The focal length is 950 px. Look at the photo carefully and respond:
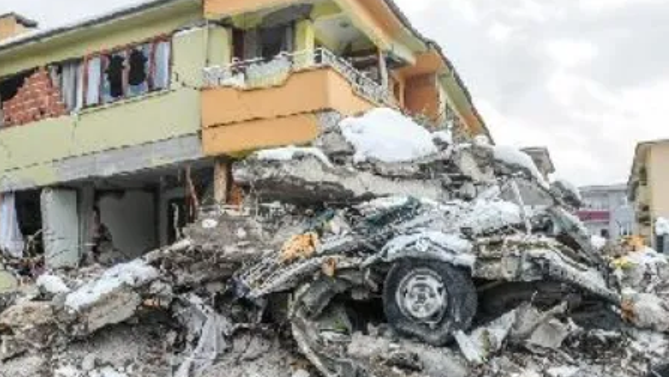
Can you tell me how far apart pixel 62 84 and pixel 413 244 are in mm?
11865

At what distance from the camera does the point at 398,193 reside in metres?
13.4

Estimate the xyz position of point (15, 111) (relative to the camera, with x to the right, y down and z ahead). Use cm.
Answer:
(-680, -166, 1983)

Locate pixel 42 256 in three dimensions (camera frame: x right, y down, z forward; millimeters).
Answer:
(-5970, 1388, 18976)

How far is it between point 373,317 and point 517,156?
5329 millimetres

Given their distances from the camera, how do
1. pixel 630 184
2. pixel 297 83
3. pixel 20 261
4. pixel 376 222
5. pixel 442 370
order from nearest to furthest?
pixel 442 370 < pixel 376 222 < pixel 297 83 < pixel 20 261 < pixel 630 184

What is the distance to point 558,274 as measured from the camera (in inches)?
378

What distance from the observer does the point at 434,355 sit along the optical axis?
9259 mm

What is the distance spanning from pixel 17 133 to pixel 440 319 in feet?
42.4

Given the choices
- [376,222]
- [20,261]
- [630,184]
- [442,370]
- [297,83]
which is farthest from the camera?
[630,184]

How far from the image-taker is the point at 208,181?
1847cm

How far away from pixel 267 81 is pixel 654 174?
127ft

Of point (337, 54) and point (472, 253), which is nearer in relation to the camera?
point (472, 253)

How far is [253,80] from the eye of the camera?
16371 mm

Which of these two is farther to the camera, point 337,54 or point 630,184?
point 630,184

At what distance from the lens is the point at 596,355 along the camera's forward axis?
33.0ft

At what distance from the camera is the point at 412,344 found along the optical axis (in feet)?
31.0

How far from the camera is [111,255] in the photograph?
19206mm

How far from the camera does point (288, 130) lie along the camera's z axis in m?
15.8

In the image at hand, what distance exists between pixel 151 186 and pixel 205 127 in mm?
3910

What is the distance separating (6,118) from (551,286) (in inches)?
549

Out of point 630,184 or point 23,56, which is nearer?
point 23,56

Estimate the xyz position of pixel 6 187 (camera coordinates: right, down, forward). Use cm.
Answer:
(-693, -3, 1959)
